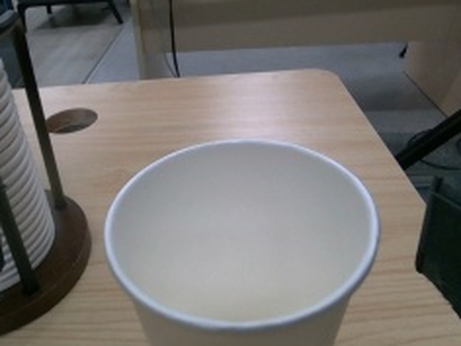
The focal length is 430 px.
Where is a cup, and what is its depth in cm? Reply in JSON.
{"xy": [241, 223], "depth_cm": 15.9}
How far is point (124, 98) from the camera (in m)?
0.414
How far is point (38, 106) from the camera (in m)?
0.229
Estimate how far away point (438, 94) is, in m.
1.715
